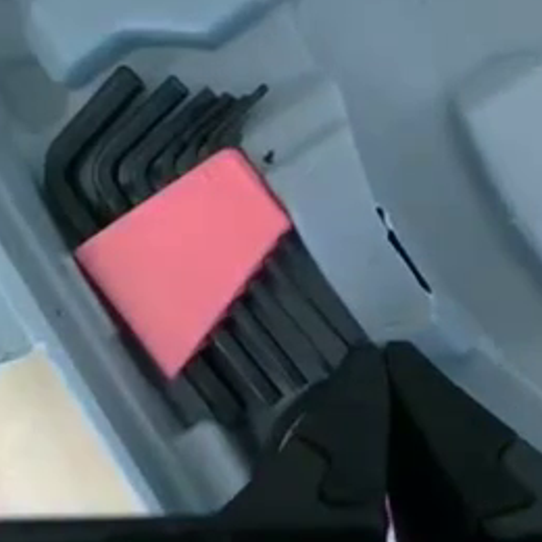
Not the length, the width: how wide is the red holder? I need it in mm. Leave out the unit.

23

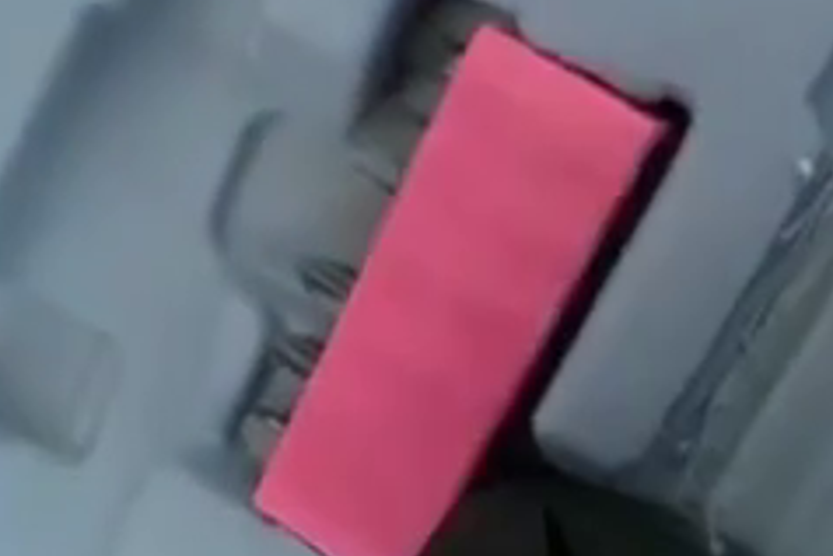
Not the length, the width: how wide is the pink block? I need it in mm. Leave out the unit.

17

